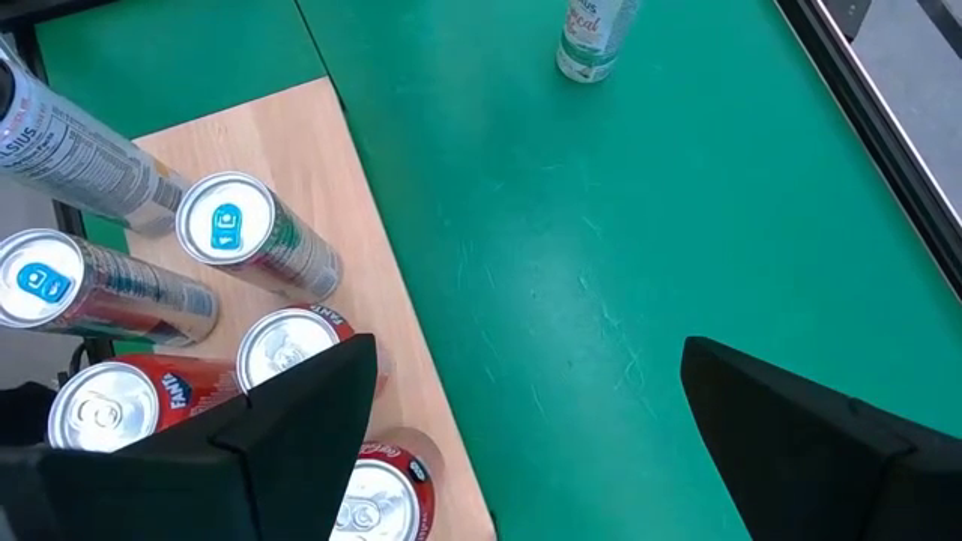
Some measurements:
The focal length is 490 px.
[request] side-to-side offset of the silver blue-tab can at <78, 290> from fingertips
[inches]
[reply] Looks like 8.7 in left.
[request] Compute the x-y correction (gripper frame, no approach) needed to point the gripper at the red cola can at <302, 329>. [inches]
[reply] Move 4.2 in left and 2.5 in down.
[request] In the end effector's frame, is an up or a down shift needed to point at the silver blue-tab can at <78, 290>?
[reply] It's down.
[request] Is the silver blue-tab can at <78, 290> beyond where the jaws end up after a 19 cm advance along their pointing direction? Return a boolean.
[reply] false
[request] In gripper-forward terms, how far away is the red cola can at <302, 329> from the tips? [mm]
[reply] 134 mm or so.
